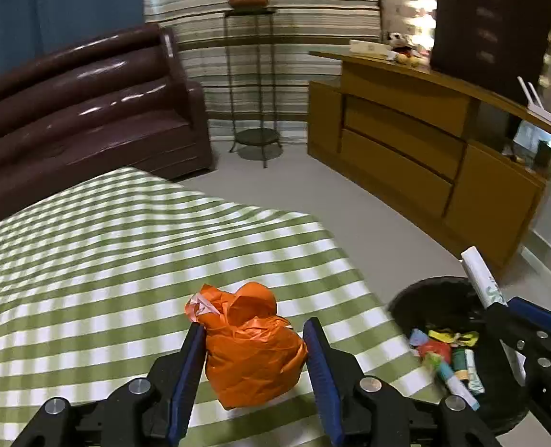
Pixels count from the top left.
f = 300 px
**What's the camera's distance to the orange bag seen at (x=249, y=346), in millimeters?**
95

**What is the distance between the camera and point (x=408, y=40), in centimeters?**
122.1

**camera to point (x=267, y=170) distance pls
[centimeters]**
168.5

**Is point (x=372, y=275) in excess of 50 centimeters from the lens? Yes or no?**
yes

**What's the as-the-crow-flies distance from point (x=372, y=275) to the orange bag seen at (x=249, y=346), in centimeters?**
101.4

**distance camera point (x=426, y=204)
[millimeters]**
1159

